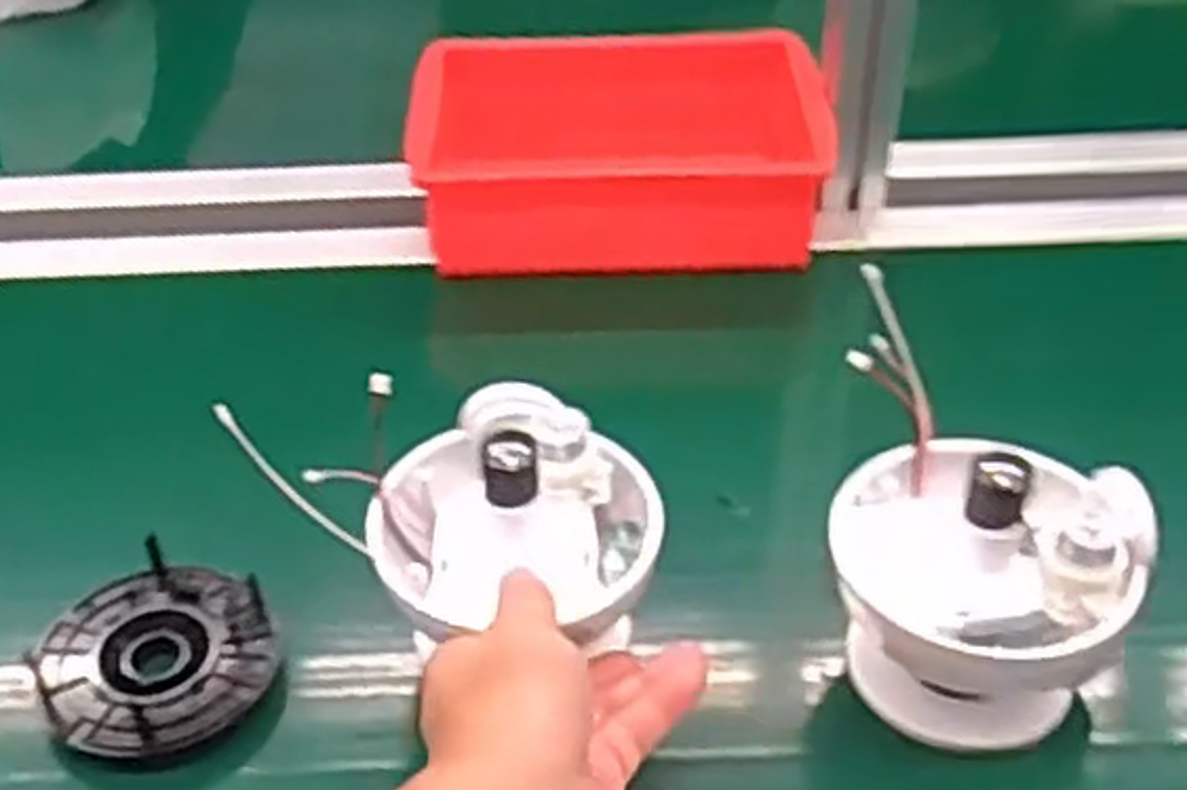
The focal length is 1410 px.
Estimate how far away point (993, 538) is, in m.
0.52
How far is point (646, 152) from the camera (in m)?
0.82
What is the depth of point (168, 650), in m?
0.60
